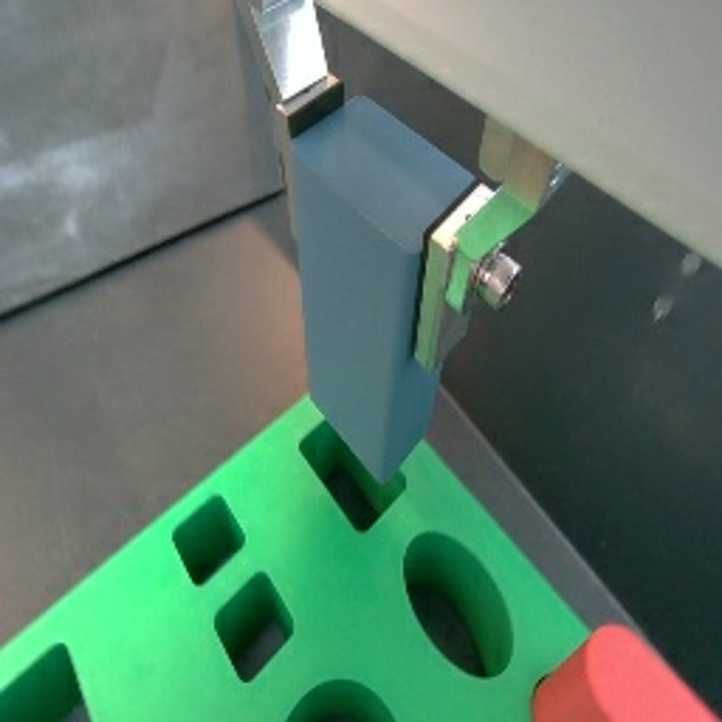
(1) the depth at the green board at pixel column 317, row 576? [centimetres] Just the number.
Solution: 20.2
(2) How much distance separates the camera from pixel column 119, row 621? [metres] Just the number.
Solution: 0.188
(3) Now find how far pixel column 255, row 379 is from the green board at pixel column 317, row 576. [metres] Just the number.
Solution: 0.147
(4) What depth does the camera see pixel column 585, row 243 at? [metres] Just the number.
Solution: 0.235
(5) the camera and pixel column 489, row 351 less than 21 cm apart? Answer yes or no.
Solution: no
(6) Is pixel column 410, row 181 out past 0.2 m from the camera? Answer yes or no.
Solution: no
